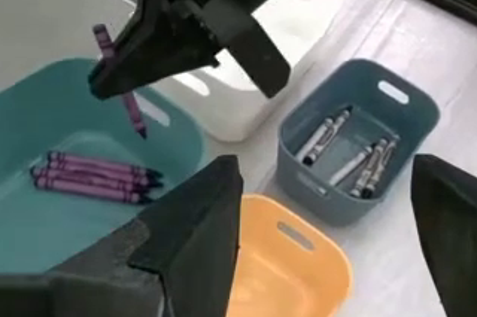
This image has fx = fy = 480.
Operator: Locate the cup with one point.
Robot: I can't spot any cup.
Operator: To point the jaws dead-on at the orange bin seen at (280, 279), how much should they move horizontally and vertically in the gripper's frame, in metres?
Robot: Move 0.011m left and 0.202m down to align with the orange bin seen at (280, 279).
